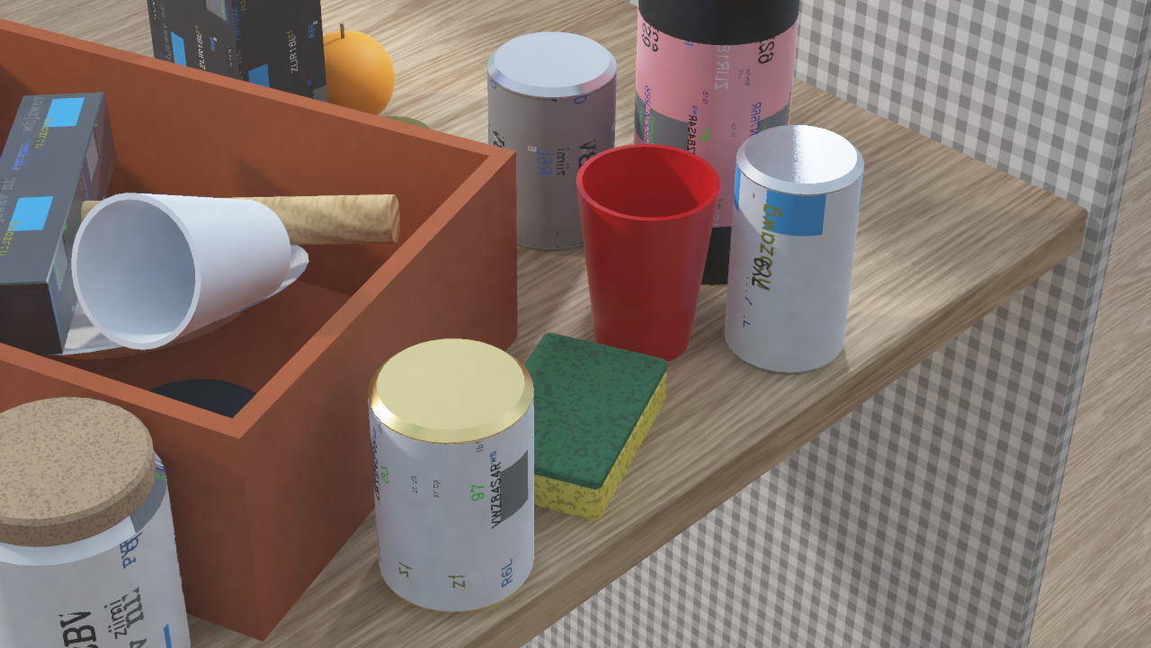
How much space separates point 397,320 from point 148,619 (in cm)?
19.2

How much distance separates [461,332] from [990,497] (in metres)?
0.508

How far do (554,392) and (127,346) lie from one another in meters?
0.221

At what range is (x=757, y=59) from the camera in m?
1.047

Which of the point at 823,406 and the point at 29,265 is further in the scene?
the point at 823,406

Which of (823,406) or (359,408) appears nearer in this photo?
(359,408)

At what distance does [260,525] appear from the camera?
863 mm

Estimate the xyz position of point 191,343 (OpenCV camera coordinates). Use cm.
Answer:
(-21.1, 1.1, 107.3)

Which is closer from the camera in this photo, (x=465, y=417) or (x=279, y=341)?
(x=465, y=417)

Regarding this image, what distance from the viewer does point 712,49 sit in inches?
40.90

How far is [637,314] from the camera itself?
1.041 m

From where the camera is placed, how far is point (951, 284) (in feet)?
3.713

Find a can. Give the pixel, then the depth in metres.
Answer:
[792,247], 1.008 metres

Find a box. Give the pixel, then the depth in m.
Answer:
(47, 211), 0.975 m

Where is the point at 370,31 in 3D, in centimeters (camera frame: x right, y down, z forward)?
(-14.4, -20.5, 137.4)

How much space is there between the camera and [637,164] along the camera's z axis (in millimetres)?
1061

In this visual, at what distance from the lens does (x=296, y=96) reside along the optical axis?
105.8cm

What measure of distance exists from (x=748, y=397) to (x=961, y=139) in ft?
0.976

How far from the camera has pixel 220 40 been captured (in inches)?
44.98
